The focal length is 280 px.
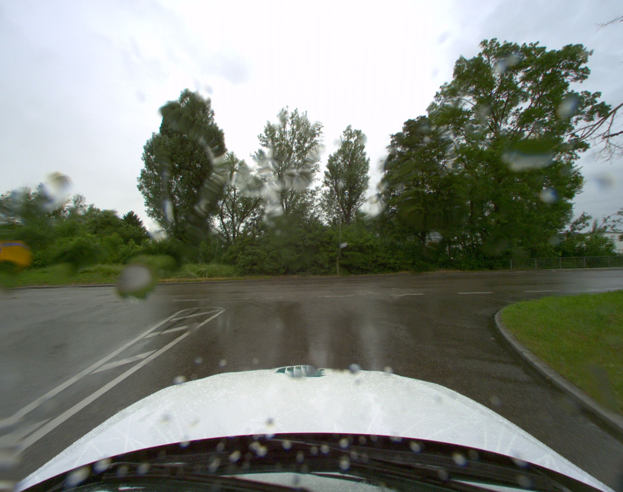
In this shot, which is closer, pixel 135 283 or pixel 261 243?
pixel 135 283

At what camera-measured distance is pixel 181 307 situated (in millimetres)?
9345

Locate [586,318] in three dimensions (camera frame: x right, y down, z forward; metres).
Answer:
(5.69, 1.51, 6.06)

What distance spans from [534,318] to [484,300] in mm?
3987

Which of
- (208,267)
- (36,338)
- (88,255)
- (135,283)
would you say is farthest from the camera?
(88,255)

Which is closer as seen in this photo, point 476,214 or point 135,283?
point 135,283

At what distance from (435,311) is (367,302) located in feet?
7.64

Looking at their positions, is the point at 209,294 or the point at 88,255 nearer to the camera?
the point at 209,294

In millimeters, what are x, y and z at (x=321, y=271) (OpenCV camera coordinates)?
(788, 2211, 24569)

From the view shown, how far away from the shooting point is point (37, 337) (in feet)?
18.7

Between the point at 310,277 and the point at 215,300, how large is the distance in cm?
1231

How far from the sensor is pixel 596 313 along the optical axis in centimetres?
645

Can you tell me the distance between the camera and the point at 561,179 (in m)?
26.7

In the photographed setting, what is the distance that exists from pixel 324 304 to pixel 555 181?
92.5 ft

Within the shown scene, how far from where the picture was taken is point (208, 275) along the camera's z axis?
23.7 meters

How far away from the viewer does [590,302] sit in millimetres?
8675

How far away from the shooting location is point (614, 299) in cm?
894

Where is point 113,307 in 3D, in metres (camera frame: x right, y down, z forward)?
(-7.17, 2.19, 9.67)

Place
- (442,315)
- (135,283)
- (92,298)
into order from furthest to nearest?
(135,283) → (92,298) → (442,315)

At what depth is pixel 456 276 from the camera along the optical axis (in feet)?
69.2

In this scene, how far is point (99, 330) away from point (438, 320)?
8.13 meters

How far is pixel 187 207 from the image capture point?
32895 millimetres

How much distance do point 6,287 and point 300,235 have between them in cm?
2387
